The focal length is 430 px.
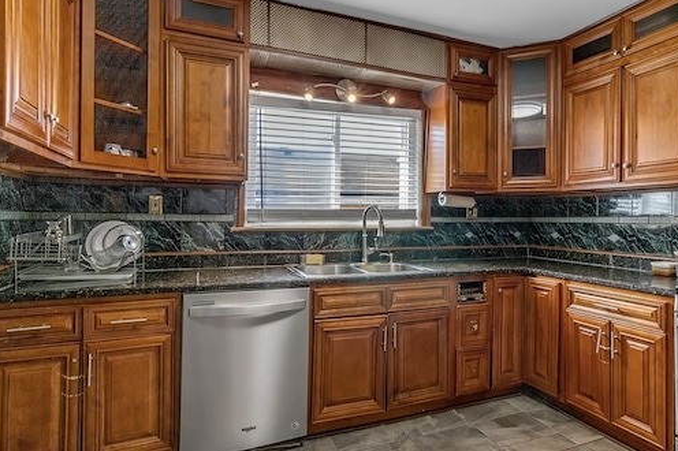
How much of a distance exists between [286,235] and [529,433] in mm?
1907

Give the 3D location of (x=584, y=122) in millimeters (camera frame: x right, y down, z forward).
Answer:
(1625, -683, 2710)

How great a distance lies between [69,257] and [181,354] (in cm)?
75

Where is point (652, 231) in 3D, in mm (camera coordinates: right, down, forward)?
(2008, 39, 2587)

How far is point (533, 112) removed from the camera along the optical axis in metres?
2.97

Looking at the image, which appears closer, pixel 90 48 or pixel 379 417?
pixel 90 48

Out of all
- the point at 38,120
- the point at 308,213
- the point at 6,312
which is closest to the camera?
the point at 38,120

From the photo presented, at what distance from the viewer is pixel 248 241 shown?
9.16ft

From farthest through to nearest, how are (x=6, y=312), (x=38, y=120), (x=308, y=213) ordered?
(x=308, y=213)
(x=6, y=312)
(x=38, y=120)

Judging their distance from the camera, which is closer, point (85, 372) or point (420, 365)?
point (85, 372)

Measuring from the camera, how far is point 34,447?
1919mm

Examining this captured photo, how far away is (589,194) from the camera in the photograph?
2.96 meters

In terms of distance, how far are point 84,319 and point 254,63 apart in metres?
1.76

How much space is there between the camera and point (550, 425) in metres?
2.47

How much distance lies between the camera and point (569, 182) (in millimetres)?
2790

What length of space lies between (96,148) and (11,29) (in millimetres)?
793

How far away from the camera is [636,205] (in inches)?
106

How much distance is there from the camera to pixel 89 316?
1990mm

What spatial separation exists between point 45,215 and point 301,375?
163cm

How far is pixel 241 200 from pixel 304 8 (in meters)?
1.21

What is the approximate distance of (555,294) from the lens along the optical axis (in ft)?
8.59

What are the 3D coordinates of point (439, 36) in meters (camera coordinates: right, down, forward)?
(0.69, -1.29, 2.86)

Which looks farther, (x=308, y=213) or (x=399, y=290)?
(x=308, y=213)
